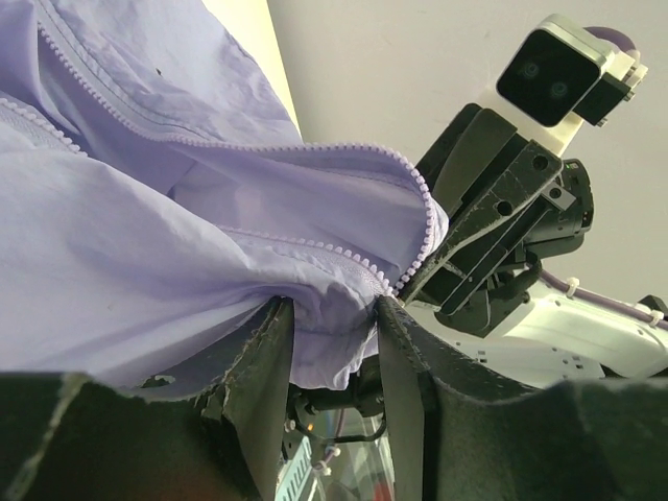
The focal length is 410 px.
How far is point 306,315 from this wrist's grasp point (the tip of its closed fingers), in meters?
0.012

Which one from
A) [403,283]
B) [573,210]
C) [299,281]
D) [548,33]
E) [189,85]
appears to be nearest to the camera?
[299,281]

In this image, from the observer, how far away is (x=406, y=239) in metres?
0.167

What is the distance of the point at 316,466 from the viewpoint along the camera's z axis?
489 mm

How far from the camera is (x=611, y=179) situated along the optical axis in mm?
638

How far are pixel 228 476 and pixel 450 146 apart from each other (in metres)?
0.200

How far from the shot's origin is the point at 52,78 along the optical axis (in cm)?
20.8

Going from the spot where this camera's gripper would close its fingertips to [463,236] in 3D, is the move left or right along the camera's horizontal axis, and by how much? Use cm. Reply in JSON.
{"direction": "right", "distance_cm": 5.9}

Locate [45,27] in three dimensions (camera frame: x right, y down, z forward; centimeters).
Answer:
(-14.2, -11.2, 20.0)

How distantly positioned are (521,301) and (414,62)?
1.607ft

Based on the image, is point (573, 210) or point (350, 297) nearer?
point (350, 297)

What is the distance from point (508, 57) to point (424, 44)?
135mm

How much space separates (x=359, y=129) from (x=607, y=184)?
1.346 feet

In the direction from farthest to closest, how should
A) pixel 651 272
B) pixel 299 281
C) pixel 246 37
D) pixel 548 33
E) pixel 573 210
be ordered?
pixel 651 272 → pixel 246 37 → pixel 573 210 → pixel 548 33 → pixel 299 281

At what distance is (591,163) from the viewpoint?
63.9 cm

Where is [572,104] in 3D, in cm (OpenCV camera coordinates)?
(12.8, -8.0, 21.7)

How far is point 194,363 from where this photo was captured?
8.4 cm

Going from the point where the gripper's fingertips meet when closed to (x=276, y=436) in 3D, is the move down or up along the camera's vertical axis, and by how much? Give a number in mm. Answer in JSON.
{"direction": "down", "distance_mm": 30}

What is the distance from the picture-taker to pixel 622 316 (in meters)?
0.382

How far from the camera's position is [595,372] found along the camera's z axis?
424 millimetres

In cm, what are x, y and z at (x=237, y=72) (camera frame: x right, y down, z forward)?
(-9.3, -17.5, 39.2)

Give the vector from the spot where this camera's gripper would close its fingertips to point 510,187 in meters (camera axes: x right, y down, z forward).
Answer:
(0.090, -0.052, 0.057)

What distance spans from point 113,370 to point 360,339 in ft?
0.261

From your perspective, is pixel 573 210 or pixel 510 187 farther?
pixel 573 210

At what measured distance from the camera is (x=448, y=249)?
176 millimetres

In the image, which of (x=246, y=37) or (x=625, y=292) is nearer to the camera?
(x=246, y=37)
